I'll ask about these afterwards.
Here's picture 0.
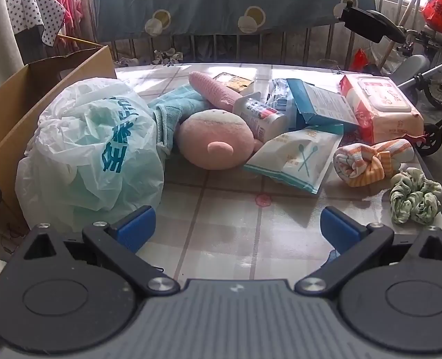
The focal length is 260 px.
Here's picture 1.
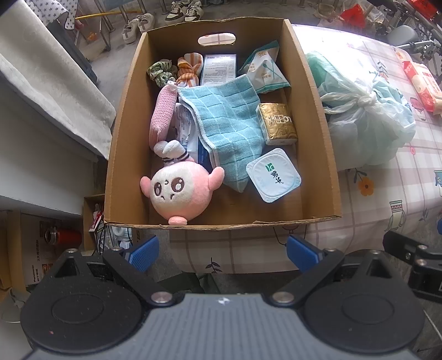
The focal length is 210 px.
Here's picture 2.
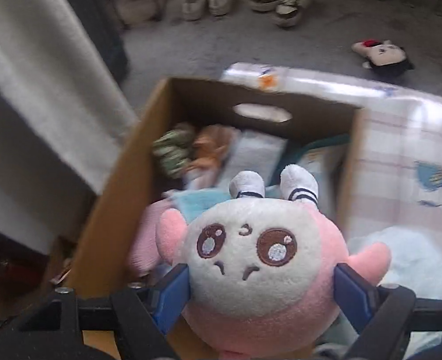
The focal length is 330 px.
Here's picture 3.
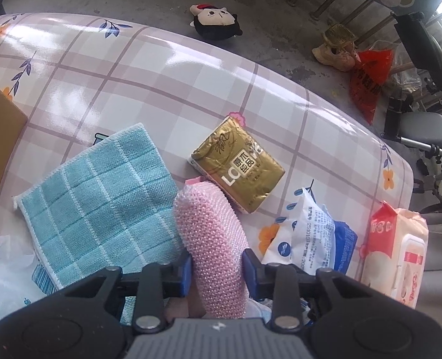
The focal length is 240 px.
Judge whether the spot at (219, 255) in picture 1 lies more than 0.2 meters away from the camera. Yes.
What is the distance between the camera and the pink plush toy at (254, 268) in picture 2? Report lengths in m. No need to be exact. Approximately 0.13 meters.
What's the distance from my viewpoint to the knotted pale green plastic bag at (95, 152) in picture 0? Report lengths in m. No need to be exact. It's 0.21 meters away.
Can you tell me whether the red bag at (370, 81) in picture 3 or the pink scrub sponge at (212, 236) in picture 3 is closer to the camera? Should be the pink scrub sponge.
